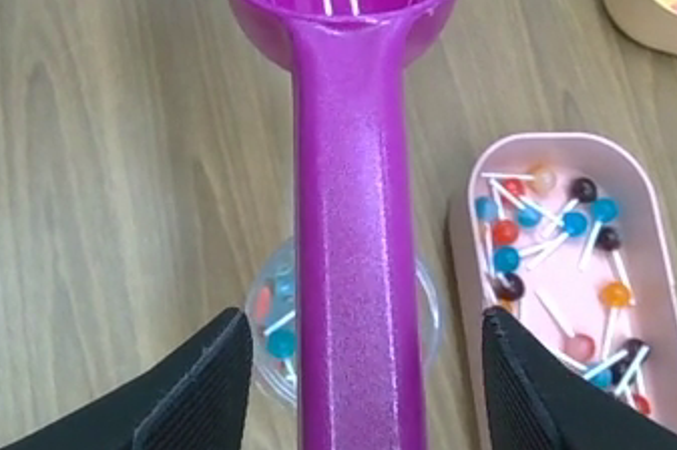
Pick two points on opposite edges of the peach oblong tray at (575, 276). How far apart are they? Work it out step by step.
True span ≈ 11.1 cm
Edge pixels: (460, 316), (671, 278)
Span in pixels = √((671 − 460)² + (316 − 278)²) = 214 px
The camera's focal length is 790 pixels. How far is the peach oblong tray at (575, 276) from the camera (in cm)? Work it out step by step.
Depth = focal length × true span / span in pixels = 790 × 11.1 / 214 = 41.0 cm
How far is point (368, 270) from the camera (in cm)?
14.6
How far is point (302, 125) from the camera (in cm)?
16.0
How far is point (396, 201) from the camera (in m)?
0.153
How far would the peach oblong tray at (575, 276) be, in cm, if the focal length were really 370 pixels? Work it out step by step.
Depth = focal length × true span / span in pixels = 370 × 11.1 / 214 = 19.2 cm
